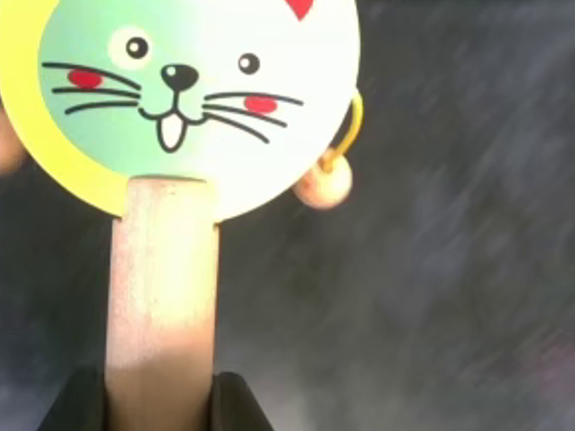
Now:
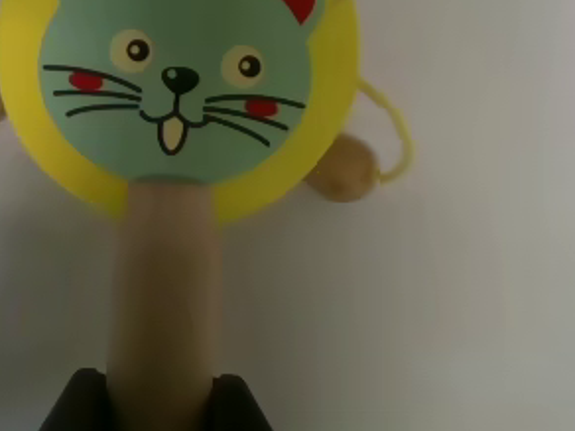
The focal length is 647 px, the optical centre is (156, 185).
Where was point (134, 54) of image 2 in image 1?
moved
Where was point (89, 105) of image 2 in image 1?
moved
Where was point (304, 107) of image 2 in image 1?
moved
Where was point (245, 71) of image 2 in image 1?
moved
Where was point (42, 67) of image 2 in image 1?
moved
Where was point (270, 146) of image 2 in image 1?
moved
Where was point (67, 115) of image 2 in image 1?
moved
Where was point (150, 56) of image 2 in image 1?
moved
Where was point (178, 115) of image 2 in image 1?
moved
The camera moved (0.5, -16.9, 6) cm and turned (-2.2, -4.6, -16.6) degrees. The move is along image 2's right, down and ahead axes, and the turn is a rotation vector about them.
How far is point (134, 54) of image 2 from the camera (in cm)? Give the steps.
In image 1: it moved, so can't triangulate
Depth: about 8.4 cm
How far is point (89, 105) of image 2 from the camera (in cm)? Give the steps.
In image 1: it moved, so can't triangulate
Depth: about 8.5 cm
